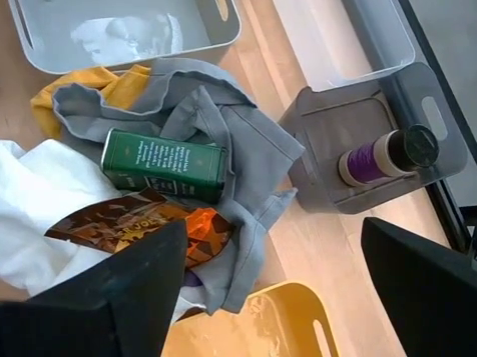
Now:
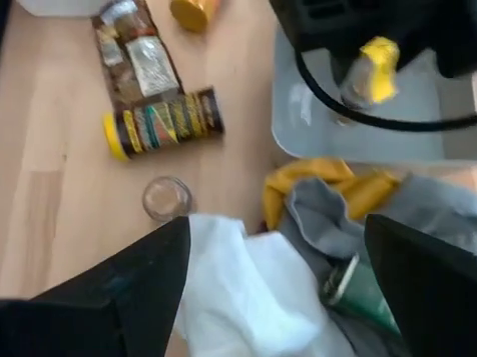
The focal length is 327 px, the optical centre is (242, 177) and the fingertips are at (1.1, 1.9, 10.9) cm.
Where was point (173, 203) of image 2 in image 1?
out of view
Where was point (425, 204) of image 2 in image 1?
[162, 76]
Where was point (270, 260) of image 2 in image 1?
[46, 162]
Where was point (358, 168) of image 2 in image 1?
[119, 70]
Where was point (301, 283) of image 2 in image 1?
[80, 171]
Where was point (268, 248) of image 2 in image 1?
[44, 154]
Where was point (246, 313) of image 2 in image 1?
[16, 202]
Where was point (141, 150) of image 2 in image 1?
out of view
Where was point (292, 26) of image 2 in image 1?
out of view
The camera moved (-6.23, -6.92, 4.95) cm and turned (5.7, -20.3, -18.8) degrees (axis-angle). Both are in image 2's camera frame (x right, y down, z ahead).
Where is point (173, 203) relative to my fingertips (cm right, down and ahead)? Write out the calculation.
Match in image 1: out of view, so can't triangulate
Depth by eye ≈ 27.1 cm
Right of the camera = (x - centre x) × depth / focal length = (173 - 242) × 27.1 / 327 = -5.7 cm
Down from the camera = (y - centre y) × depth / focal length = (203 - 177) × 27.1 / 327 = 2.2 cm
From the fingertips = (right, down, depth) - fingertips = (-5.7, 2.2, 27.1) - (1.1, 1.9, 10.9) = (-6.8, 0.3, 16.2) cm
Would the fingertips close on that exact spot? no
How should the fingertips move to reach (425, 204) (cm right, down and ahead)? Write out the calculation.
Match in image 1: (162, 76)
Lens distortion: small
Without the rotation = (162, 76) rotated by (-5.7, 20.3, 18.8) degrees = (309, 110)
Shift in x = 309 - 425 = -116 px
Pixels from centre = 309 - 242 = 67 px
Depth = (focal length × move right - pixels from centre × move ahead) / shift = (327 × (-6.23) - 67 × 4.95) / (-116) = (-2037.21 - 331.65) / (-116) = -2368.86 / (-116) = 20.4 cm
Right of the camera = (x - centre x) × depth / focal length = (425 - 242) × 20.4 / 327 = 11.4 cm
Down from the camera = (y - centre y) × depth / focal length = (204 - 177) × 20.4 / 327 = 1.7 cm
From the fingertips = (right, down, depth) - fingertips = (11.4, 1.7, 20.4) - (1.1, 1.9, 10.9) = (10.3, -0.2, 9.5) cm
Would the fingertips close on that exact spot? no
